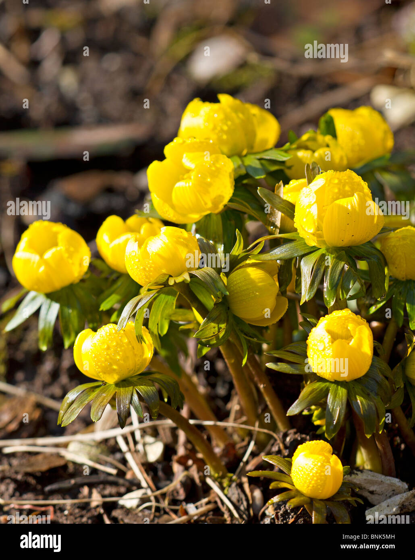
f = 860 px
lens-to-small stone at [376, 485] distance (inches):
10.4
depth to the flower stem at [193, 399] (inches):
11.9
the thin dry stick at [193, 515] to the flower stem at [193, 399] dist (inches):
1.6
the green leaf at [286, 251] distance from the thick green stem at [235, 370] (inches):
1.9
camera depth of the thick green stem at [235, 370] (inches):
10.6
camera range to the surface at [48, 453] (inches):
13.3
